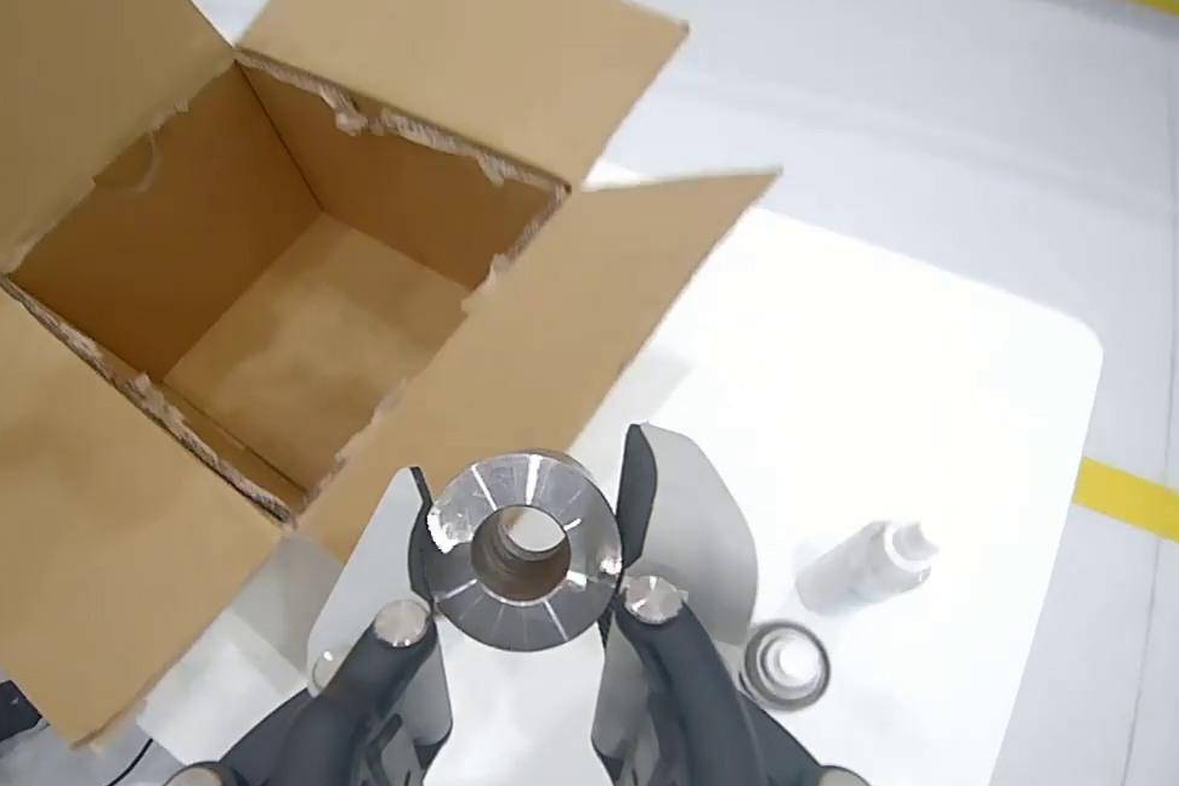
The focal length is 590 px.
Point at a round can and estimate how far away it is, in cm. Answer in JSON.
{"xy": [787, 660], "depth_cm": 26.7}
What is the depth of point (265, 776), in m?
0.076
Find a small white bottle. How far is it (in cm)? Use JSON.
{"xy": [867, 565], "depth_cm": 29.2}
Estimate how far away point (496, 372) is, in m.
0.255
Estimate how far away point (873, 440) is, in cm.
40.7
